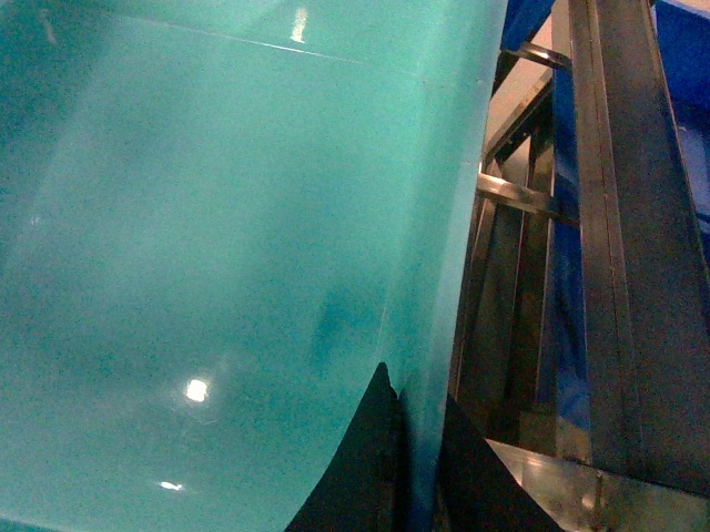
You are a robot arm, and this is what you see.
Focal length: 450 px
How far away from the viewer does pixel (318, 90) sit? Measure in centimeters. 20 centimeters.
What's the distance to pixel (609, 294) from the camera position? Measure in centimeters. 32 centimeters.
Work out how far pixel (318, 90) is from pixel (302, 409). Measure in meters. 0.14 meters.
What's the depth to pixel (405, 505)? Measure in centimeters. 8 centimeters.
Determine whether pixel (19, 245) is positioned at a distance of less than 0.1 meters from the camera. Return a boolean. False
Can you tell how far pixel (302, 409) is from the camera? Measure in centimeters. 17 centimeters.
